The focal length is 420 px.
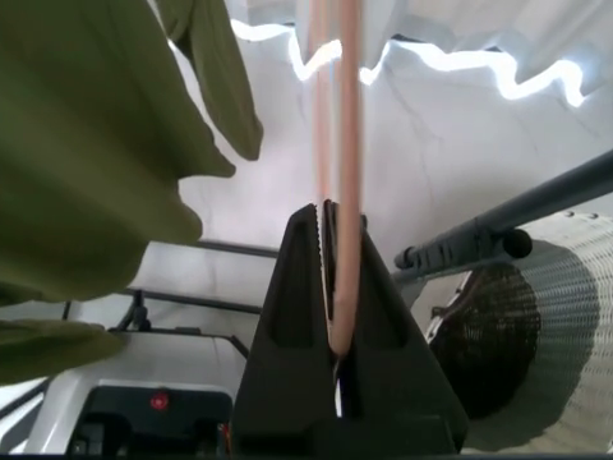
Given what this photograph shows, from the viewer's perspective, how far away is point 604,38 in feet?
3.47

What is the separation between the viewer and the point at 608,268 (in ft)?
2.41

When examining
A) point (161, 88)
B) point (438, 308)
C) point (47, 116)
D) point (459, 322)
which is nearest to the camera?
point (47, 116)

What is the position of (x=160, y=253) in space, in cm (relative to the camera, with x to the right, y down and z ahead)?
(-36.8, 6.0, 101.9)

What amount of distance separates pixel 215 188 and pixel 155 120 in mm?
684

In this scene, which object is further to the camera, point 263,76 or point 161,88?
point 263,76

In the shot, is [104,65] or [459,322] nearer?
[104,65]

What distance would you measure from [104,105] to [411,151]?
3.015 feet

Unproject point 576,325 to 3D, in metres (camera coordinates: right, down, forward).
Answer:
(0.509, 0.180, 0.795)

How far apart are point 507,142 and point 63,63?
44.58 inches

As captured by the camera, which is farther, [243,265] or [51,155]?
[243,265]

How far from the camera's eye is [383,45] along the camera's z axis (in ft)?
3.52

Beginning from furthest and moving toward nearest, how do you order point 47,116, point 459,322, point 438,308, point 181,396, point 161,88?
1. point 459,322
2. point 181,396
3. point 438,308
4. point 161,88
5. point 47,116

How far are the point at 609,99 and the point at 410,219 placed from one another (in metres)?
0.68

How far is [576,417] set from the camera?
665mm

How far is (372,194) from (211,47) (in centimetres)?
75.5

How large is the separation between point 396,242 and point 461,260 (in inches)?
27.64

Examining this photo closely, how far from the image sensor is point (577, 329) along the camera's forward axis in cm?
79.0

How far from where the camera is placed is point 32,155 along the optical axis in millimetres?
304

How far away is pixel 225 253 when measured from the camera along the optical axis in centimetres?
103.2

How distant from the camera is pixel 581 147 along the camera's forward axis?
1162 millimetres

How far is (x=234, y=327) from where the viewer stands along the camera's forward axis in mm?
993

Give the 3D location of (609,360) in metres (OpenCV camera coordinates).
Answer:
(0.490, 0.212, 0.682)
